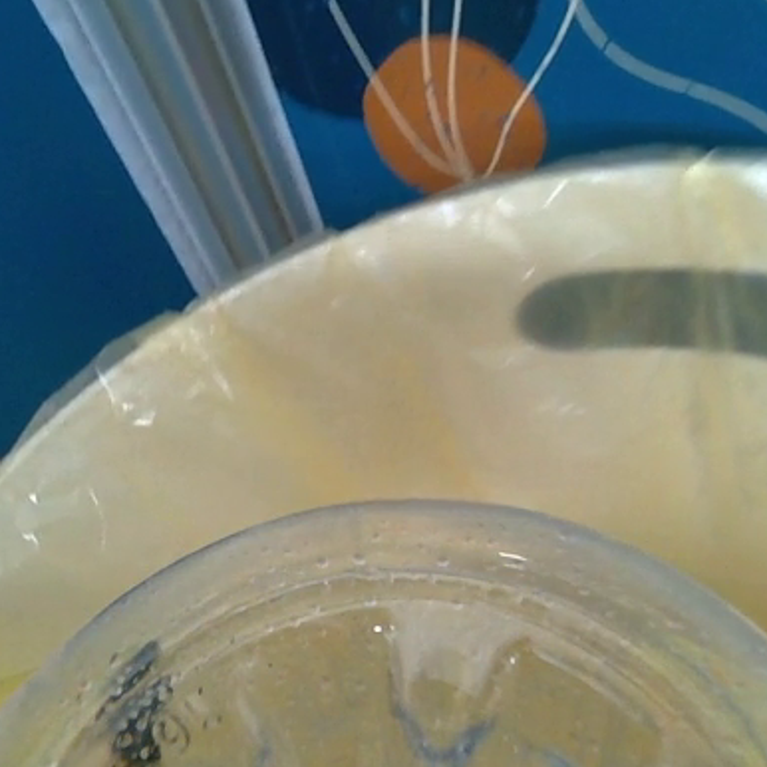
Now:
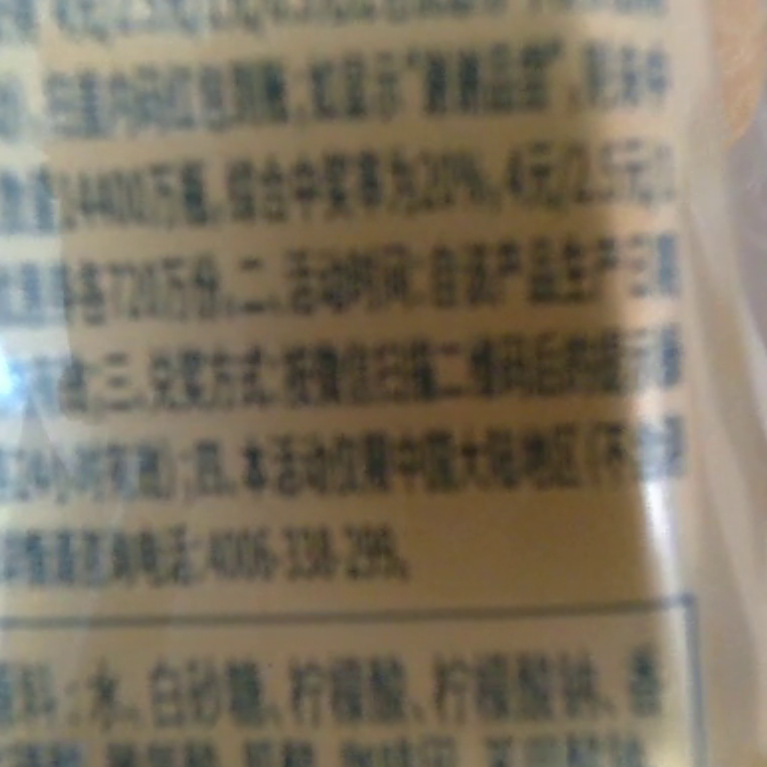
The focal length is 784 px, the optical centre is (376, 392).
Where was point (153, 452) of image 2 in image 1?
out of view
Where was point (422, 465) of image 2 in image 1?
out of view
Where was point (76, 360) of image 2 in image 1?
out of view
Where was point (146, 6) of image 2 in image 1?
out of view
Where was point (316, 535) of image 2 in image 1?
out of view
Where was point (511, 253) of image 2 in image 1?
out of view
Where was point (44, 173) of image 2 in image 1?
out of view
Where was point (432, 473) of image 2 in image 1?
out of view
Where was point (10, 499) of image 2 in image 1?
out of view
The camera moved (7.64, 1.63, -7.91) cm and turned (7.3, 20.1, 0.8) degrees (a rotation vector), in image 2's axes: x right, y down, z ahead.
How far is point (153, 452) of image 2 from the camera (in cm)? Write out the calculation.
Same point in image 1: out of view, so can't triangulate
Estimated depth ≈ 5.5 cm
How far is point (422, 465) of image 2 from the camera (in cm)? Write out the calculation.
Same point in image 1: out of view, so can't triangulate
Estimated depth ≈ 5.5 cm
